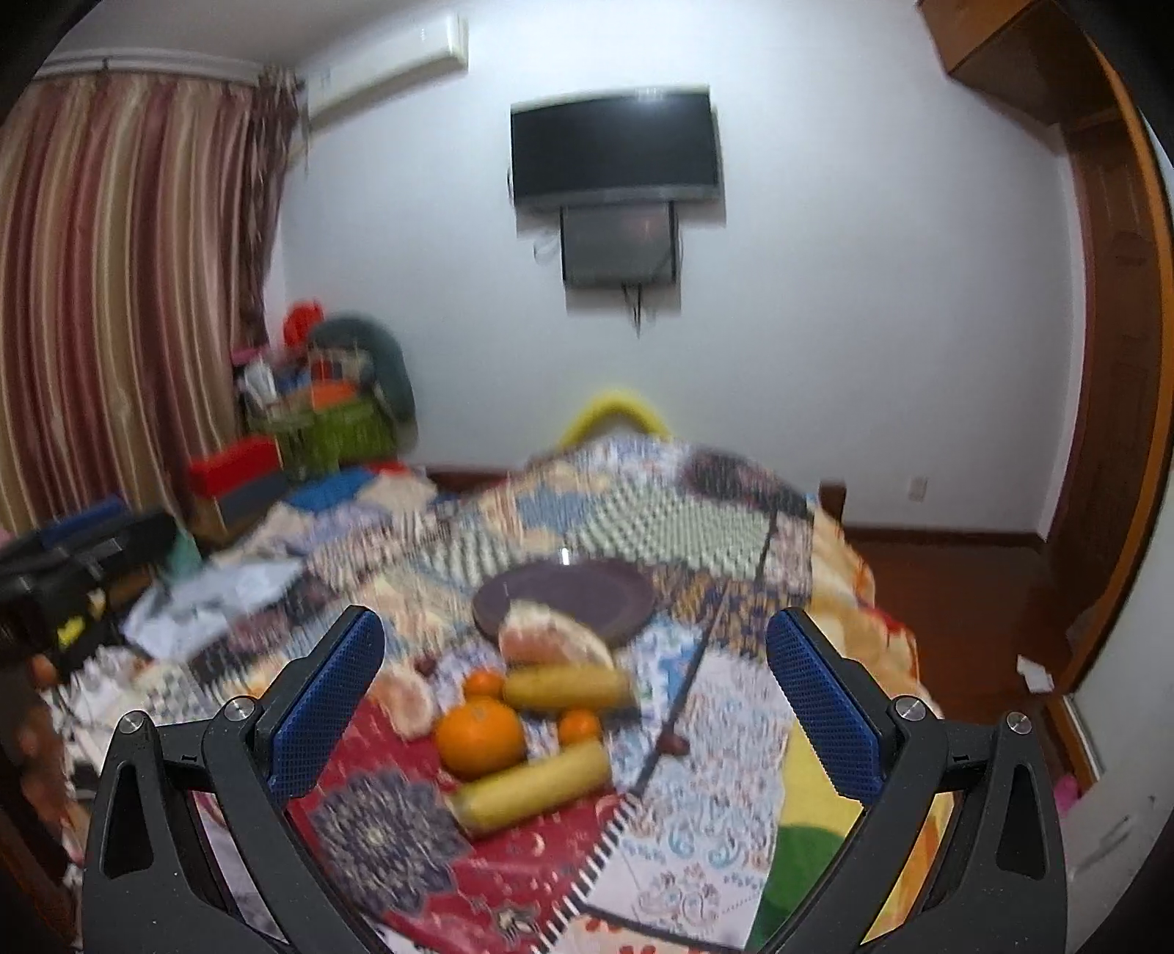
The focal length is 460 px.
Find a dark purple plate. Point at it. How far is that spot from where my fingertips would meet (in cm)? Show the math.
Where the fingertips would meet: pixel (577, 611), depth ~ 12.9 cm
Dark purple plate: pixel (609, 597), depth ~ 47.8 cm
Forward = object depth - fingertip depth = 47.8 - 12.9 = 34.9 cm
Right of the fingertips ~ 3.8 cm
Down from the fingertips ~ 8.3 cm
Distance = sqrt(forward**2 + right**2 + down**2) = sqrt(34.9**2 + 3.8**2 + 8.3**2) = 36.1 cm
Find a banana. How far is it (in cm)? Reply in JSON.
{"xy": [511, 796], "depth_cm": 22.6}
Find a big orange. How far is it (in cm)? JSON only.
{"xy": [478, 737], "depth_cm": 26.3}
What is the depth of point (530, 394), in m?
1.716
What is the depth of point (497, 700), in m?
0.328
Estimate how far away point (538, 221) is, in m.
1.452
